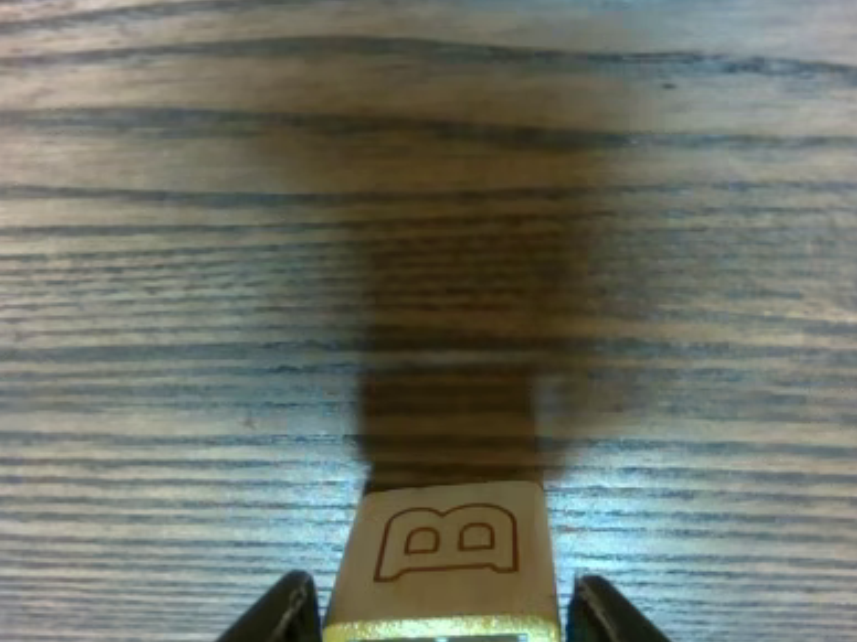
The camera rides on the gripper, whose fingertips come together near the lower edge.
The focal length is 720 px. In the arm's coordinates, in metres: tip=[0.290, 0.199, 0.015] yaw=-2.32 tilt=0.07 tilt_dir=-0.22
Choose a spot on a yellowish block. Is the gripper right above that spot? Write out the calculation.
Yellowish block: at (442, 640)
Where the gripper would land: (438, 615)
Offset right in the image ~ 0.001 m
Offset up in the image ~ 0.002 m
Image right, in the arm's axes = (cos(yaw), sin(yaw)) = (cos(-2.32), sin(-2.32)) = (-0.681, -0.732)
Image up, in the arm's axes = (-sin(yaw), cos(yaw)) = (0.732, -0.681)
Move = offset right * image right + offset up * image up = 0.001 * (-0.681, -0.732) + 0.002 * (0.732, -0.681) = (0.001, -0.002) m
Target = tip + move = (0.290, 0.199) + (0.001, -0.002) = (0.291, 0.197) m
Distance to move = sqrt(0.001**2 + (-0.002)**2) = 0.002 m
Lined up (within 0.02 m)? 0.002 < 0.02, so yes
